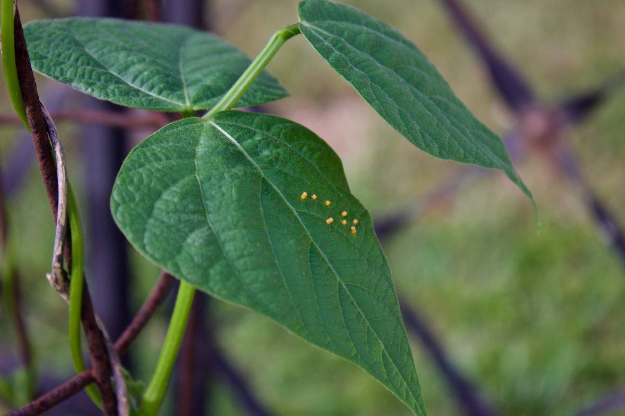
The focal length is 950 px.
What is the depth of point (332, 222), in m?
0.25
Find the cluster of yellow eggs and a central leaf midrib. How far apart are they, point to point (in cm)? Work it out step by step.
Cluster of yellow eggs: pixel (330, 218), depth ~ 24.5 cm
Central leaf midrib: pixel (318, 249), depth ~ 23.9 cm
Gap in the image plane ~ 0.8 cm
Depth gap = 24.5 - 23.9 = 0.6 cm
Total distance = sqrt(gap in the image plane**2 + depth gap**2) = sqrt(0.8**2 + 0.6**2) = 1.0 cm
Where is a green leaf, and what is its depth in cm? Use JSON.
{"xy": [144, 62], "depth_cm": 28.3}
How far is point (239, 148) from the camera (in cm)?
24.7
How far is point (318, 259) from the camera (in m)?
0.24
